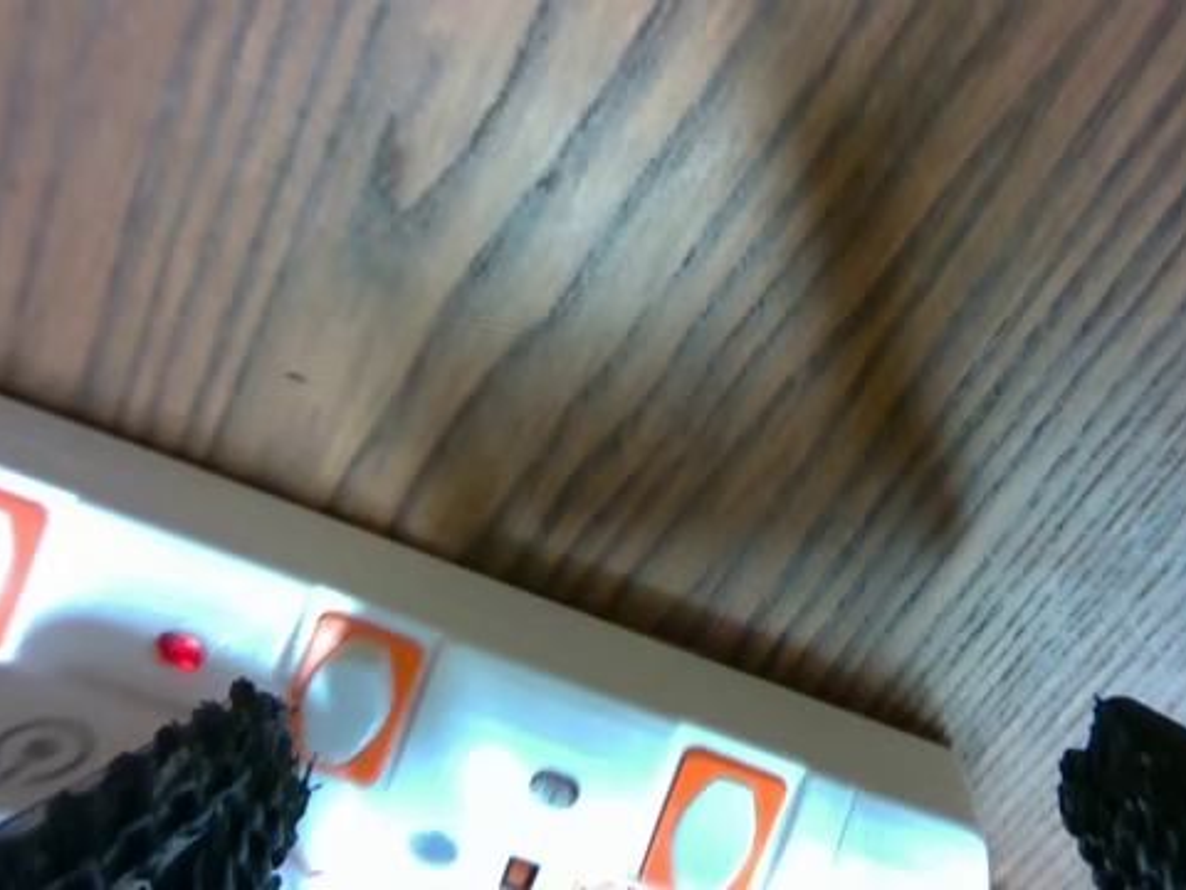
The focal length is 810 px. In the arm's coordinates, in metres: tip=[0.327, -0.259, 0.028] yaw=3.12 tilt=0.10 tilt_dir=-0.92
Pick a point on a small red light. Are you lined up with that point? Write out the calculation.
Small red light: pixel (181, 653)
Spot straight below the gripper: (713, 585)
Error right in the image ≈ -0.072 m
Error up in the image ≈ 0.000 m
Image right, in the arm's axes = (cos(yaw), sin(yaw)) = (cos(3.12), sin(3.12)) = (-1.000, 0.022)
Image up, in the arm's axes = (-sin(yaw), cos(yaw)) = (-0.022, -1.000)
Move = error right * image right + error up * image up = -0.072 * (-1.000, 0.022) + 0.000 * (-0.022, -1.000) = (0.072, -0.002) m
Goal = tip + move = (0.327, -0.259) + (0.072, -0.002) = (0.399, -0.261) m
Distance to move = sqrt(0.072^2 + (-0.002)^2) = 0.072 m
Lined up (within 0.02 m)? 0.072 >= 0.02, so no
